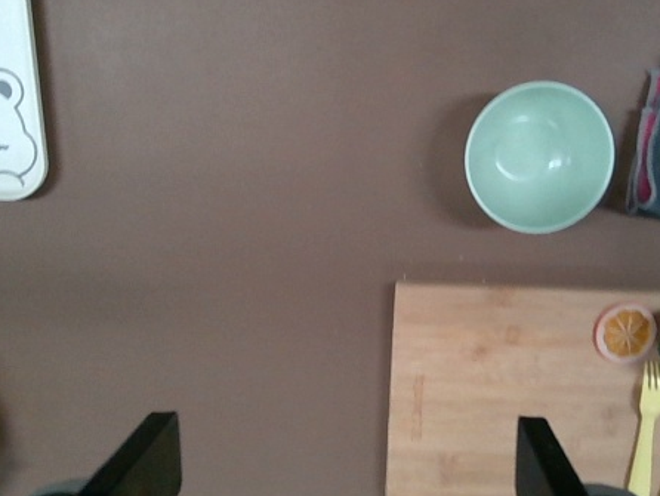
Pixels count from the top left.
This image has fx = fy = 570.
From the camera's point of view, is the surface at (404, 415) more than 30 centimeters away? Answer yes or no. yes
